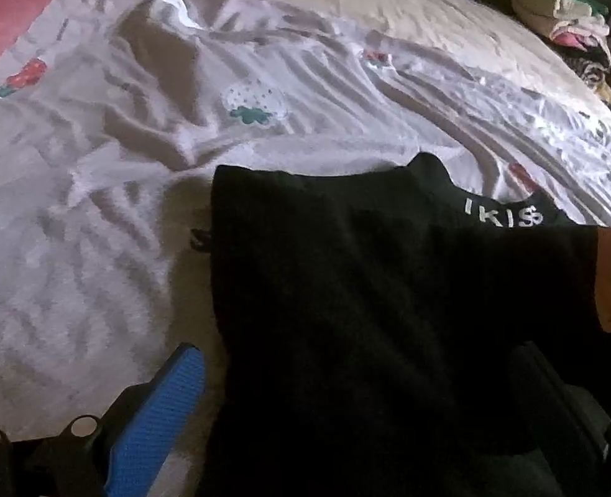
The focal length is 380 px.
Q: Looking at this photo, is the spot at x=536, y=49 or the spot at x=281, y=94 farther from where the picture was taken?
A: spot at x=536, y=49
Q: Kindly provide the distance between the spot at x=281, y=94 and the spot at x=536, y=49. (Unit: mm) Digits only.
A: 1190
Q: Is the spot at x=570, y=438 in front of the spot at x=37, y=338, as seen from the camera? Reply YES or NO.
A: YES.
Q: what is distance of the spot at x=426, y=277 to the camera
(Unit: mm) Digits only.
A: 210
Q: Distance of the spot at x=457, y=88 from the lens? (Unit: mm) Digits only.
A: 482
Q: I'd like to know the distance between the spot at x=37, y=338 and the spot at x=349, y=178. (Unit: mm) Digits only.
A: 226
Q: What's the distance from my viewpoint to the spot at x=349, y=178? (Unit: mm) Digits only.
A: 268
